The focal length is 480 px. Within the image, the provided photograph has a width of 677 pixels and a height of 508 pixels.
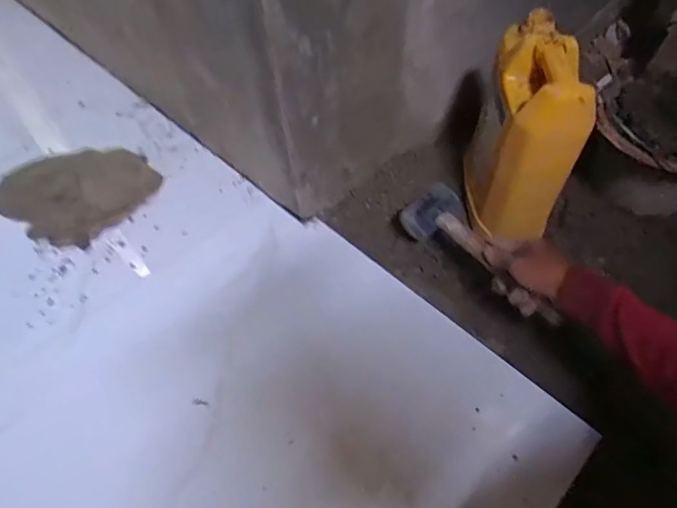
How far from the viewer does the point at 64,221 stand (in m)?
0.766

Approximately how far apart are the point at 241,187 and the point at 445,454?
0.520m

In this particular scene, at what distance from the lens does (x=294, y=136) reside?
62.6 cm

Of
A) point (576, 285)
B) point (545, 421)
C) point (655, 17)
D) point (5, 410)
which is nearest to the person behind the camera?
point (576, 285)

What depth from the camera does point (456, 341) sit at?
0.609m

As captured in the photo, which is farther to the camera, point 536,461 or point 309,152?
point 309,152

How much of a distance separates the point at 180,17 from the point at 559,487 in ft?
2.415

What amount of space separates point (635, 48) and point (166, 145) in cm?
112.0

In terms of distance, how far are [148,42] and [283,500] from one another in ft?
2.272

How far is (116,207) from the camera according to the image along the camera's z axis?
78.6 centimetres

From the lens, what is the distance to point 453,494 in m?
0.510

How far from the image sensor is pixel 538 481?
19.88 inches

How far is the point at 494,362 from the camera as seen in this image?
1.935 feet

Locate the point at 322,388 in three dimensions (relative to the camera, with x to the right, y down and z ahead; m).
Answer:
(-0.019, 0.165, 0.580)

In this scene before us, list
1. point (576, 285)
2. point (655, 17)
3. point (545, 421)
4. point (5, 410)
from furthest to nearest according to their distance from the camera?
point (655, 17) → point (5, 410) → point (545, 421) → point (576, 285)

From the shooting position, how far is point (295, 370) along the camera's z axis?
59.5cm

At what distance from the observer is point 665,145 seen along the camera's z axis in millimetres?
664

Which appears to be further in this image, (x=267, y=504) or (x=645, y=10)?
(x=645, y=10)

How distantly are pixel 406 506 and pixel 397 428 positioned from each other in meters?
0.084

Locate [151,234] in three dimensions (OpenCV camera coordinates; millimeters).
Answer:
(-281, -28, 764)

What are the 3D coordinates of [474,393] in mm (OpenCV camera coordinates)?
(168, 173, 570)

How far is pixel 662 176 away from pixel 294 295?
1.892 feet

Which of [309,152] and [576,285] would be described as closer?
[576,285]
